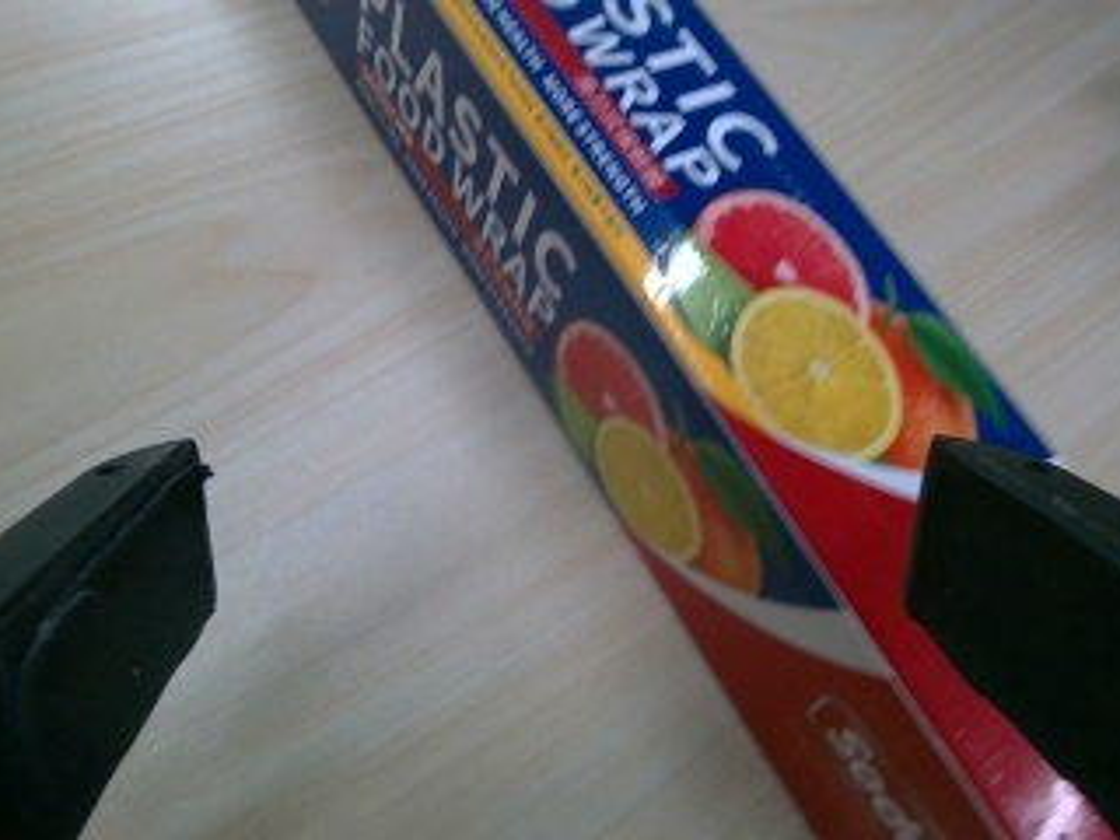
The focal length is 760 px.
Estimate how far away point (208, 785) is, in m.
0.135
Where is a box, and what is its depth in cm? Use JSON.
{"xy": [754, 365], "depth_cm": 12.7}
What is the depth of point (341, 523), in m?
0.157
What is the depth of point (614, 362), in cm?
14.4
